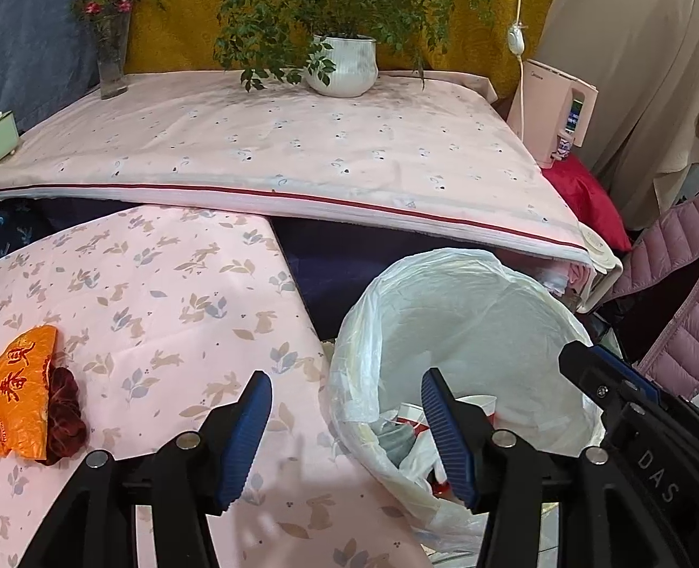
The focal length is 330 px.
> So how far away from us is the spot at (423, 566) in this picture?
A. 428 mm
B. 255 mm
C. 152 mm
C
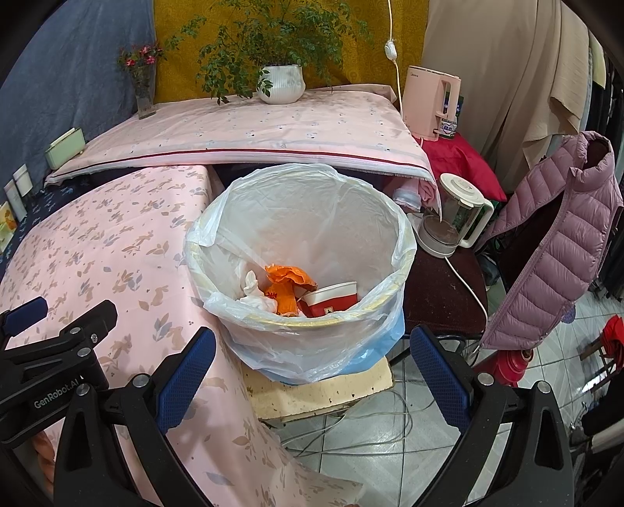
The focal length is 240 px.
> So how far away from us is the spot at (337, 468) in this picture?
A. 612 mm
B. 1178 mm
A
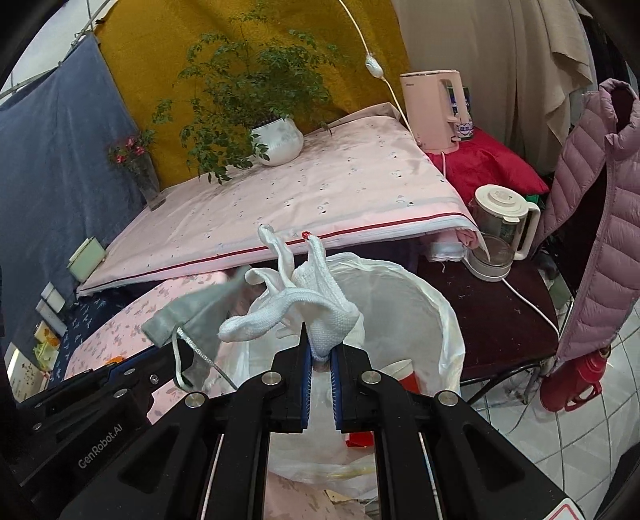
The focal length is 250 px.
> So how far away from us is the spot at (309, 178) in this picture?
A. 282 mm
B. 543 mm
B
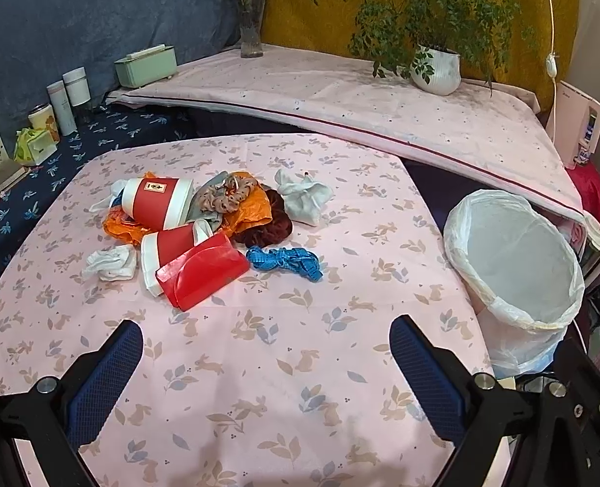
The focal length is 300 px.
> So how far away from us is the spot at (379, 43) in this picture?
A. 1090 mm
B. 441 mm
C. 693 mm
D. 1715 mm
C
